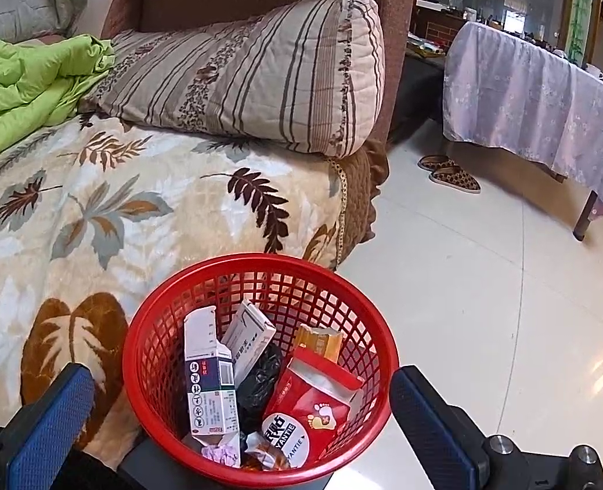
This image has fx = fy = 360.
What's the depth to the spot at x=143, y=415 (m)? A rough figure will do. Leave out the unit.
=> 0.19
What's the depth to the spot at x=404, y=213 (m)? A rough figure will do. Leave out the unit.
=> 1.29
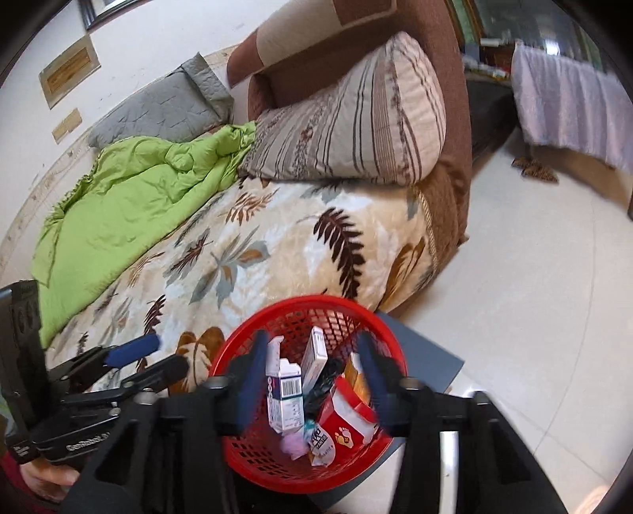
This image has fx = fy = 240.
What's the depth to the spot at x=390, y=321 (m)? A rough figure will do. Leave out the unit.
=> 0.42
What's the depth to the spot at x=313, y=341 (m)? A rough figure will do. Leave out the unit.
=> 0.28
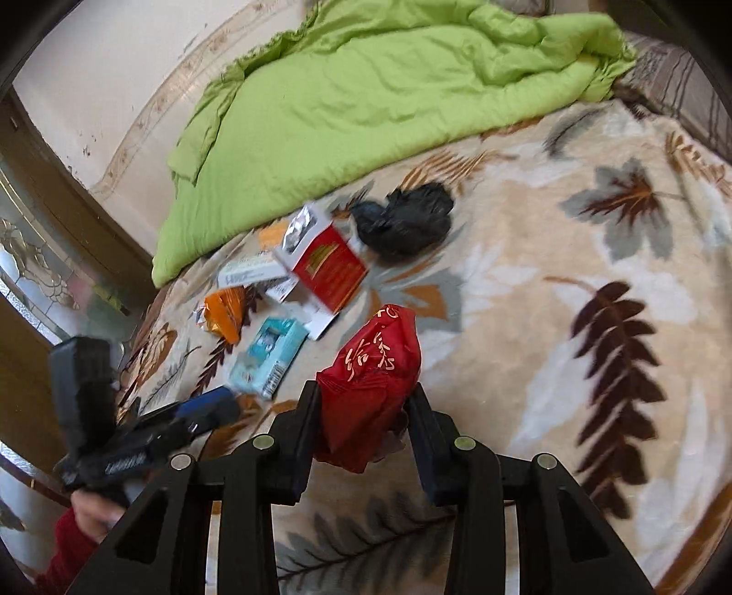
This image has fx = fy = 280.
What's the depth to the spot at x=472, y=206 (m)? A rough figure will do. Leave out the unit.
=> 0.23
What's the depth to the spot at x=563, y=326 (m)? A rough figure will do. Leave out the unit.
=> 0.14
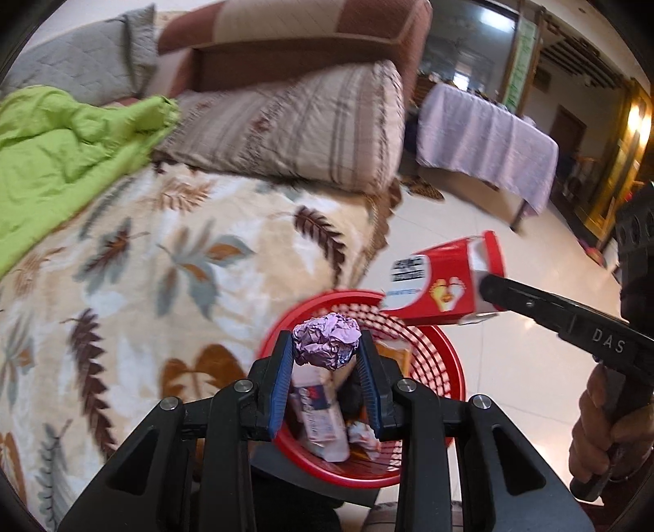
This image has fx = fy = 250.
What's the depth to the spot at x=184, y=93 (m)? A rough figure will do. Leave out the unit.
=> 0.60
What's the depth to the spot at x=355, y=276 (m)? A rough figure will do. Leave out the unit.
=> 0.48
